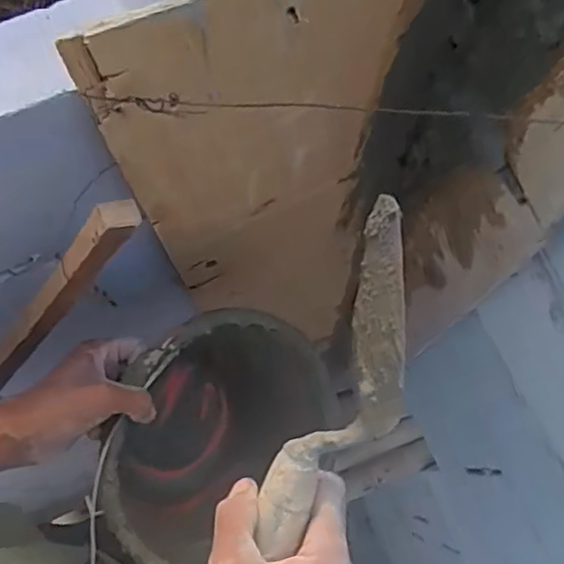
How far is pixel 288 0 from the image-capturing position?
1.208ft

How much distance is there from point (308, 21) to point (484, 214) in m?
0.255

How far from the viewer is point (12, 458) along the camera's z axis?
1.510ft

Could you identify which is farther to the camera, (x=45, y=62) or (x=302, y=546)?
(x=45, y=62)

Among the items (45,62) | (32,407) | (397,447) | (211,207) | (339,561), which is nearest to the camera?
(339,561)

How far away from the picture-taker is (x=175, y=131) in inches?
17.01

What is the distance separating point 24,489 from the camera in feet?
2.212

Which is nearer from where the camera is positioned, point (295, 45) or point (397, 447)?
point (295, 45)

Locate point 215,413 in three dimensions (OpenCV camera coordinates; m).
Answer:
(-0.079, 0.157, 0.720)

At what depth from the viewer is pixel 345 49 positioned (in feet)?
1.455

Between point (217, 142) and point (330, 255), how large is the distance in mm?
316

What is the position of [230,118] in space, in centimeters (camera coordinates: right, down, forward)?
(-3.8, -12.1, 44.5)

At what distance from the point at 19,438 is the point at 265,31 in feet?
1.123

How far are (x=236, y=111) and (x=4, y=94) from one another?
6.08 inches

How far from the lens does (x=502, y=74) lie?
1.489 ft

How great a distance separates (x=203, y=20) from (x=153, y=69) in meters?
0.048

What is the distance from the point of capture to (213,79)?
15.62 inches

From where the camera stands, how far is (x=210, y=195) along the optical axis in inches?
21.16

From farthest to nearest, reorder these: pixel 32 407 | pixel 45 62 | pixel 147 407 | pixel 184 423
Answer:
1. pixel 184 423
2. pixel 147 407
3. pixel 32 407
4. pixel 45 62

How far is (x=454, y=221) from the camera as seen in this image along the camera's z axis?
621 millimetres

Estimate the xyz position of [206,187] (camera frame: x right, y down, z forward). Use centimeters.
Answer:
(-6.5, -8.2, 52.2)

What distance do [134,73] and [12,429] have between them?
10.82 inches

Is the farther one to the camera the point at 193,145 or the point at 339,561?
the point at 193,145
